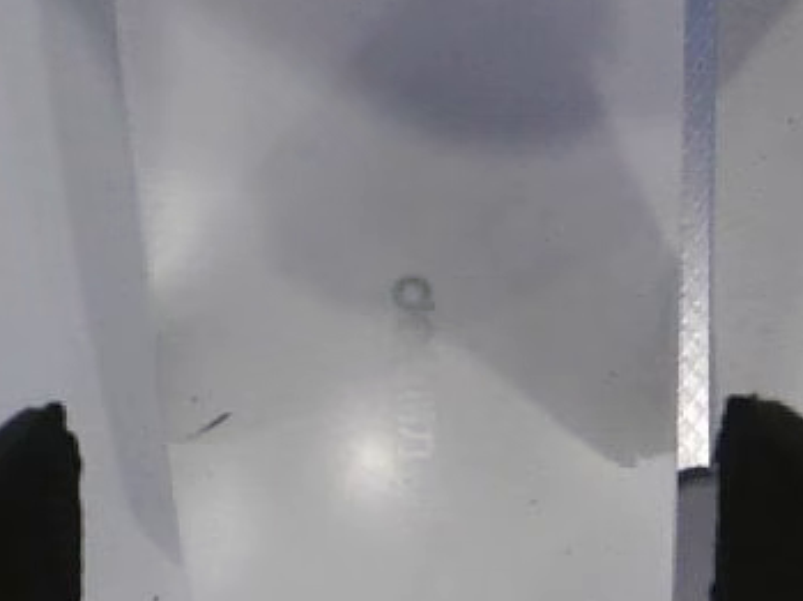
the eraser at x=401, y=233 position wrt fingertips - Right: 0.1 centimeters; up: 2.1 centimeters; forward: 1.5 centimeters.
